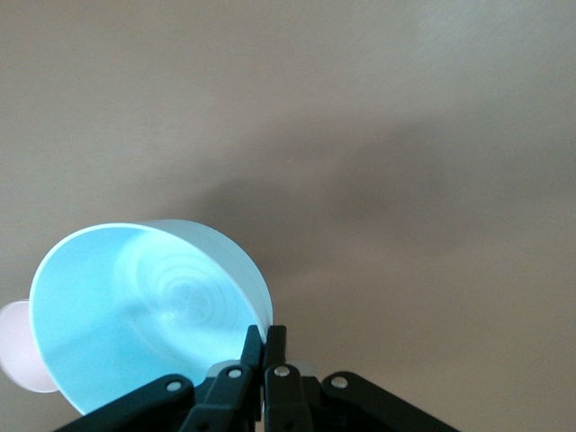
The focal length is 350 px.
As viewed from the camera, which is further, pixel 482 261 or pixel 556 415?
pixel 556 415

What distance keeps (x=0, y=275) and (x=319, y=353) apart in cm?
44.3

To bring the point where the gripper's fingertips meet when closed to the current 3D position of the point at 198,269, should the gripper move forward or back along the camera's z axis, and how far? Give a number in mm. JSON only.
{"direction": "forward", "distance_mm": 30}

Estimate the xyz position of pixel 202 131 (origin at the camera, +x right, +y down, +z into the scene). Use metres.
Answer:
(-0.086, -0.084, 0.343)

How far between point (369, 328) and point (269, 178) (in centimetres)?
19.3

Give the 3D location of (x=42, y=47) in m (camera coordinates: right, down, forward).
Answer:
(-0.252, -0.174, 0.352)

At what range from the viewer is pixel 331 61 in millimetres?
293

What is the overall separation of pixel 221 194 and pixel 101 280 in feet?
0.608

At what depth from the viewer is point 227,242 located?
0.169m

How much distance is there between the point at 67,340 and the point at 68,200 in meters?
0.289

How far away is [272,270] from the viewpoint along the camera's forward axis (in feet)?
1.248

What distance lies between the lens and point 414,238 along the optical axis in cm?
32.9

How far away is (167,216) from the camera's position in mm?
388

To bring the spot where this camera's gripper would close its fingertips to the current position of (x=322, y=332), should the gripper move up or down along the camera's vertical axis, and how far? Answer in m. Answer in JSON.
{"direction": "down", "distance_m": 0.071}

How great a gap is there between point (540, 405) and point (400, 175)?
0.288m

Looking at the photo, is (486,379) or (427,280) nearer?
(427,280)

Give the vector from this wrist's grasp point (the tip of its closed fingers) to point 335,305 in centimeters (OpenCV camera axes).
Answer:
(5.9, 3.6, 21.3)

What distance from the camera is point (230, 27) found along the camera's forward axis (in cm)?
30.3

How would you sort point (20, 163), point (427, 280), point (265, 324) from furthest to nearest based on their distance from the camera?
point (20, 163), point (427, 280), point (265, 324)

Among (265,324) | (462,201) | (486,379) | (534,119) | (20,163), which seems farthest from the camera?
(20,163)

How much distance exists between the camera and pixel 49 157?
397 mm

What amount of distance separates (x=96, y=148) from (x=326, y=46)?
0.875 feet

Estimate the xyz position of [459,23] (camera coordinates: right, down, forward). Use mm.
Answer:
(128, -147, 262)

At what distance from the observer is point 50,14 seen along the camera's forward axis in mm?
338

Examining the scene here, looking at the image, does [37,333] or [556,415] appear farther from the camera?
[556,415]

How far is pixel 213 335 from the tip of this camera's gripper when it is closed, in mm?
55

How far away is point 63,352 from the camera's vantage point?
177 millimetres
